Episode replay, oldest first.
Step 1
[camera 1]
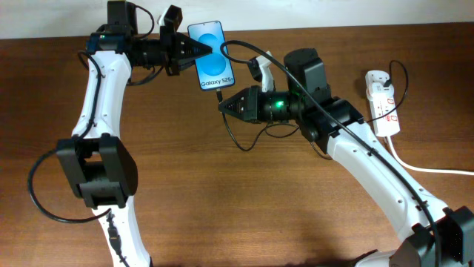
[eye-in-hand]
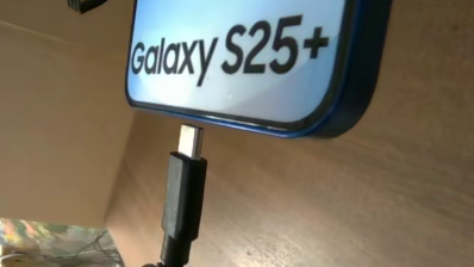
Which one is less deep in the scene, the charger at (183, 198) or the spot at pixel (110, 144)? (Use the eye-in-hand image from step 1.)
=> the charger at (183, 198)
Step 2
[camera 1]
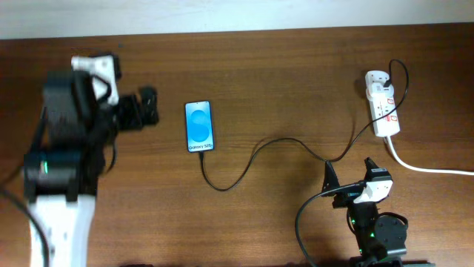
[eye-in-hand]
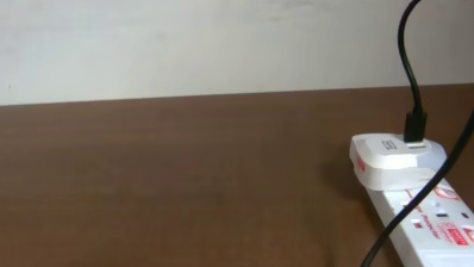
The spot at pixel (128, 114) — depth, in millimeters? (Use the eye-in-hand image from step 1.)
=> 842 millimetres
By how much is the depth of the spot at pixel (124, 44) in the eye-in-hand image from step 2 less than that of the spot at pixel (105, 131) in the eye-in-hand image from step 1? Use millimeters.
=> 246 millimetres
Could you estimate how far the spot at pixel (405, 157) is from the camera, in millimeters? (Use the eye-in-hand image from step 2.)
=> 357 millimetres
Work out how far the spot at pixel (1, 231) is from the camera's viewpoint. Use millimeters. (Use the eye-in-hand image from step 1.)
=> 2103 millimetres
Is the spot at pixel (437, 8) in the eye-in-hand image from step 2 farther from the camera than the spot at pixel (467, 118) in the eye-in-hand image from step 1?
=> yes
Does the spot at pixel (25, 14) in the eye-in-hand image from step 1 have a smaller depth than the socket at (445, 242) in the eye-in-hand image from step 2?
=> no
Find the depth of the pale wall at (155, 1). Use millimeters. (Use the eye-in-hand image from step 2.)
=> 551 millimetres
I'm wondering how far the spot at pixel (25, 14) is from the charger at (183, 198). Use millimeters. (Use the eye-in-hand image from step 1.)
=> 748 millimetres
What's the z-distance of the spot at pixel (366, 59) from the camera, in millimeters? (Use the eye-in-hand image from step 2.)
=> 616 millimetres
